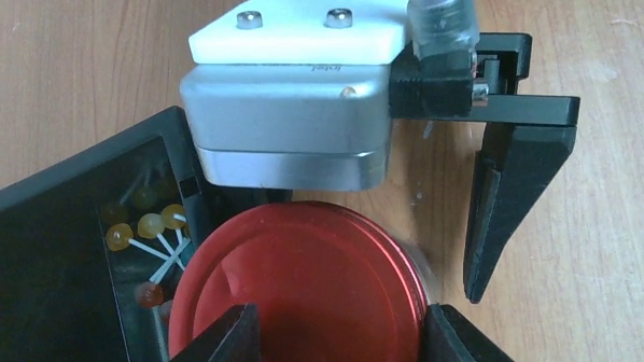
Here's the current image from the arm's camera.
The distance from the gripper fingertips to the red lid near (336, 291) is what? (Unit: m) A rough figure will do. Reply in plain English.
The straight-line distance between the gripper tips and the red lid near (336, 291) is 0.01 m.

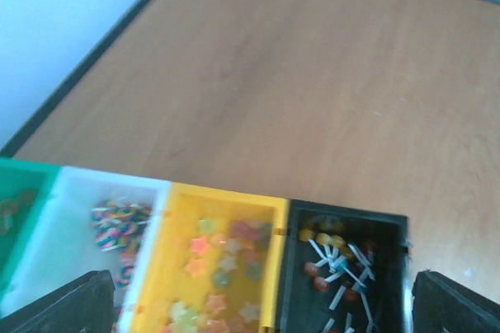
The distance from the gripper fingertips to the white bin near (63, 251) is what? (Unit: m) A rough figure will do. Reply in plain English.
The straight-line distance between the gripper tips and the white bin near (63, 251) is 0.31 m.

